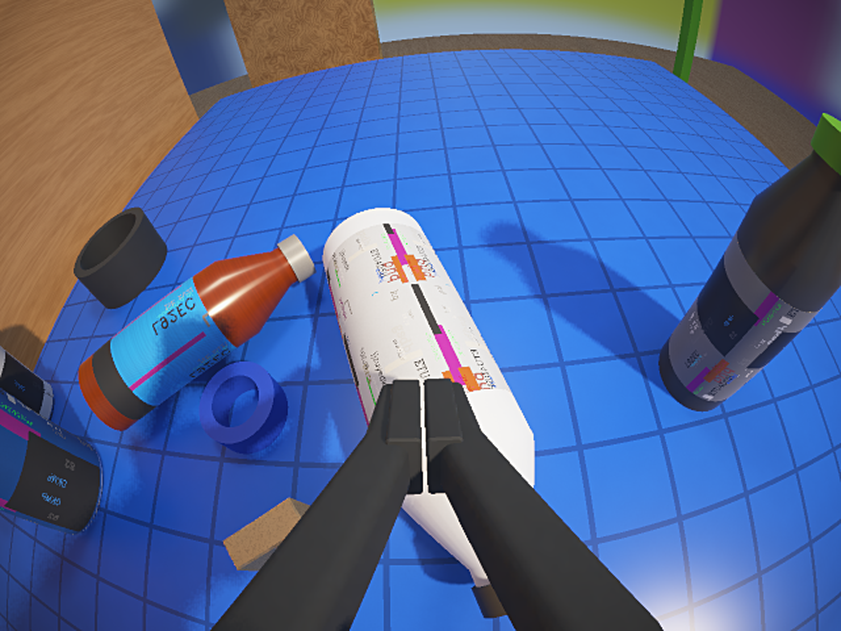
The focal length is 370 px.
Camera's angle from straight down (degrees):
37
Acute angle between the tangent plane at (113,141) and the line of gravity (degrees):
0
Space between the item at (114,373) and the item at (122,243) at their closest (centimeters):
9.6
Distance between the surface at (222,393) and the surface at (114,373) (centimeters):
7.1
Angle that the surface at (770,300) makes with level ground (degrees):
90
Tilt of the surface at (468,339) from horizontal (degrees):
42
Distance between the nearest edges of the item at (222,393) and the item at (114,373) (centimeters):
1.1
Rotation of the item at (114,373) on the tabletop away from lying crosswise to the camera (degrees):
38
